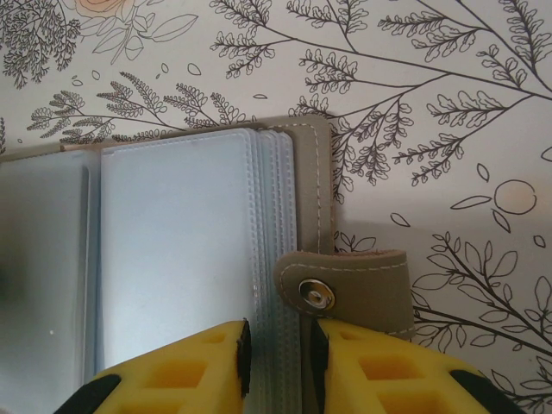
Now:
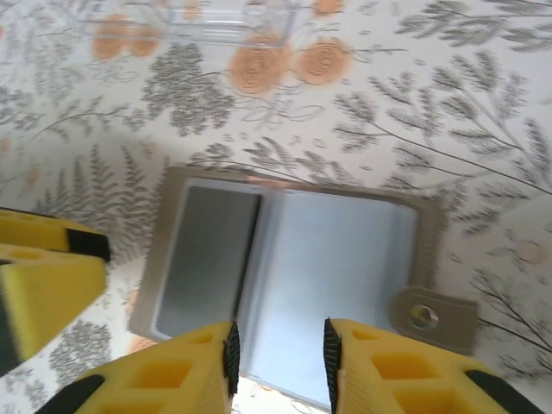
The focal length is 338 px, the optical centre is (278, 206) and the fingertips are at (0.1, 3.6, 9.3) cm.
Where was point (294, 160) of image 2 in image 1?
[162, 100]
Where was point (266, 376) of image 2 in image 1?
out of view
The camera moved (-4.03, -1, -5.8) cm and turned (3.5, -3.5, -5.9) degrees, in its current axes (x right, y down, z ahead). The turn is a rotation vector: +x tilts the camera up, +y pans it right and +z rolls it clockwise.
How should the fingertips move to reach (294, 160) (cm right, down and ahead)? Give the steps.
Match in image 1: (162, 100)
Lens distortion: small
Corrected for the turn = (162, 100) rotated by (-3.5, 3.5, 5.9) degrees = (196, 114)
Disparity in x = 196 − 294 = -98 px
Pixels from centre = 196 − 278 = -82 px
Depth = (focal length × move right − pixels from centre × move ahead) ÷ disparity = (338 × (-4.03) − (-82) × (-5.8)) ÷ (-98) = (-1362.14 − 475.6) ÷ (-98) = -1837.74 ÷ (-98) = 18.8 cm
Right of the camera = (x − centre x) × depth ÷ focal length = (294 − 278) × 18.8 ÷ 338 = 0.9 cm
Down from the camera = (y − centre y) × depth ÷ focal length = (160 − 206) × 18.8 ÷ 338 = -2.6 cm
Offset = (right, down, depth) − fingertips = (0.9, -2.6, 18.8) − (0.1, 3.6, 9.3) = (0.8, -6.2, 9.5) cm
Is that point where the fingertips would close? no
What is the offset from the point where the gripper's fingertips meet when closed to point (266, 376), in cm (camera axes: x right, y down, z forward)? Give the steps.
Match in image 1: out of view, so can't triangulate
Estimated depth ≈ 16.1 cm
Right of the camera = (x − centre x) × depth ÷ focal length = (266 − 278) × 16.1 ÷ 338 = -0.6 cm
Down from the camera = (y − centre y) × depth ÷ focal length = (376 − 206) × 16.1 ÷ 338 = 8.1 cm
Offset = (right, down, depth) − fingertips = (-0.6, 8.1, 16.1) − (0.1, 3.6, 9.3) = (-0.7, 4.5, 6.8) cm
Is that point where the fingertips would close? no
